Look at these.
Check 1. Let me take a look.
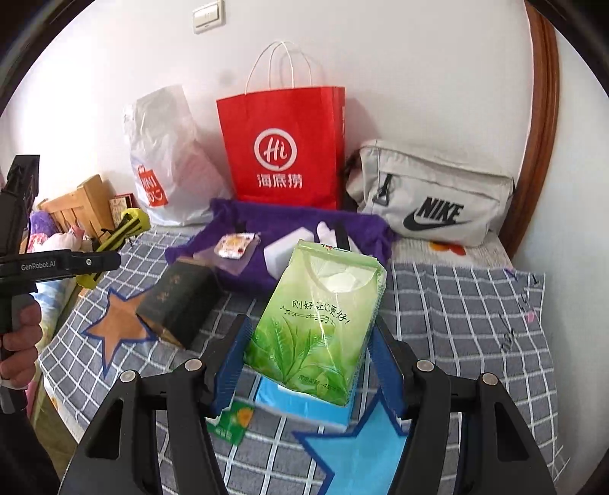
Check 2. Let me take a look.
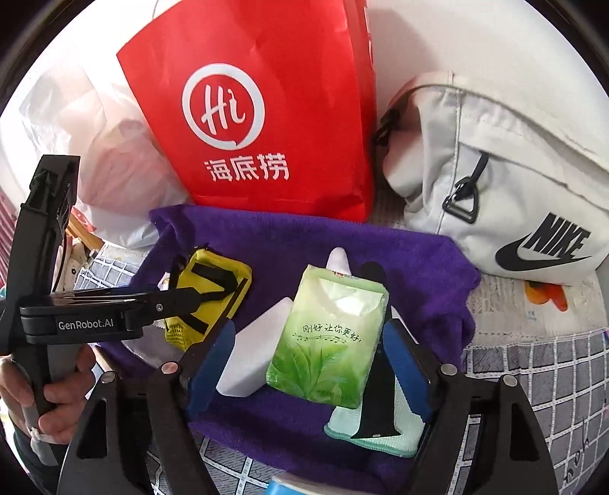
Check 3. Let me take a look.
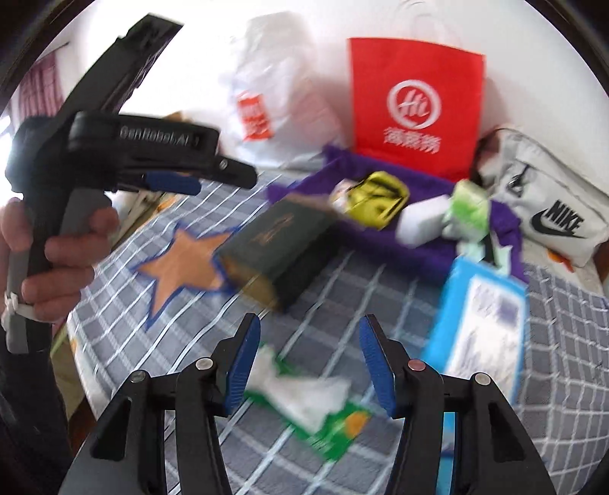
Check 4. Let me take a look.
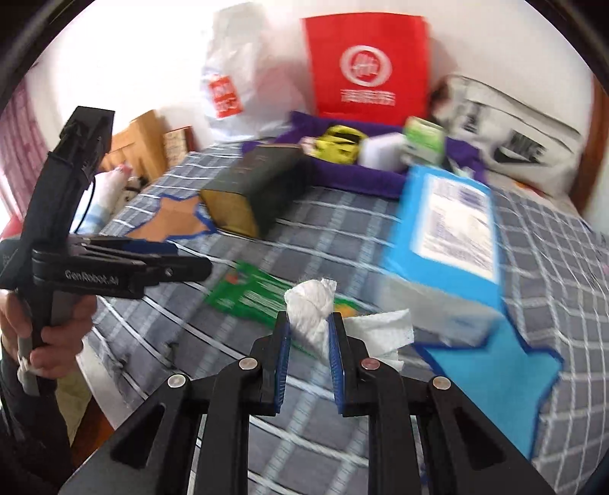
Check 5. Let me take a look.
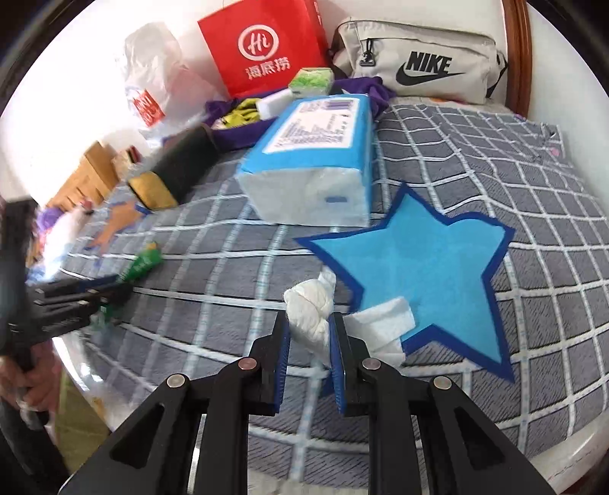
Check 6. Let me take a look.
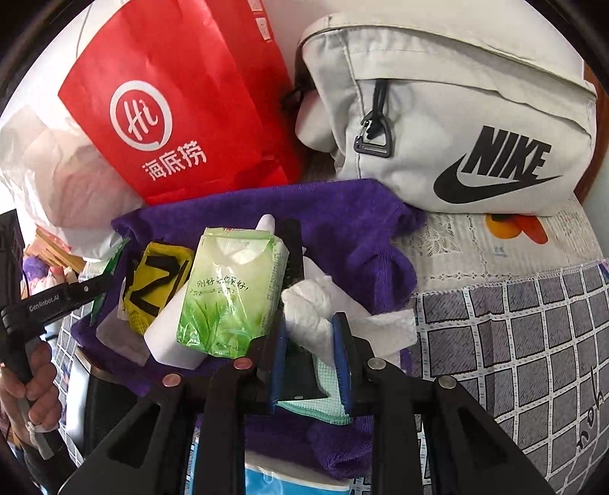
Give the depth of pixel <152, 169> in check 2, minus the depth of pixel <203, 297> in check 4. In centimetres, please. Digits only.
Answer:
4.3
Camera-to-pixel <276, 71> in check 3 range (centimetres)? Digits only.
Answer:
29.5
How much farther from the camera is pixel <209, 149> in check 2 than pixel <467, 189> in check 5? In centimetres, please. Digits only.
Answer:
4.1
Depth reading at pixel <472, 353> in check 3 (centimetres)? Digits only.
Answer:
12.9
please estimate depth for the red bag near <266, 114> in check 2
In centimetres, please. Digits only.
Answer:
15.7
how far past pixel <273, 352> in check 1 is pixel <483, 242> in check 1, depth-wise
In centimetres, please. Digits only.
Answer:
33.4
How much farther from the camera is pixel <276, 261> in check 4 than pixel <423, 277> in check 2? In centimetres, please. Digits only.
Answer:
4.1
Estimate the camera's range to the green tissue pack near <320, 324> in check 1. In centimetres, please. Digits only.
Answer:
10.0
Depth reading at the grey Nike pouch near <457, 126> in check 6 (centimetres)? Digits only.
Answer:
12.4
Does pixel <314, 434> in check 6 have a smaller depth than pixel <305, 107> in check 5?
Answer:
Yes
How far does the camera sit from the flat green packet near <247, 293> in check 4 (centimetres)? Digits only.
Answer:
20.4
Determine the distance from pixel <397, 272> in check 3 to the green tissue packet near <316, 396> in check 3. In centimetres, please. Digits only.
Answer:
16.4
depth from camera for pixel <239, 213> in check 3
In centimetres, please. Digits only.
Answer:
36.6
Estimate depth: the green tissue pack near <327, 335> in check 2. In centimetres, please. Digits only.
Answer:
12.1
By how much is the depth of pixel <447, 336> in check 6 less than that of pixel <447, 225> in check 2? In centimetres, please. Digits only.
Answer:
4.2
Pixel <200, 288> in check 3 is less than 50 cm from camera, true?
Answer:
Yes
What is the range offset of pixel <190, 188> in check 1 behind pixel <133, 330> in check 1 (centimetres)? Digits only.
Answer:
13.8
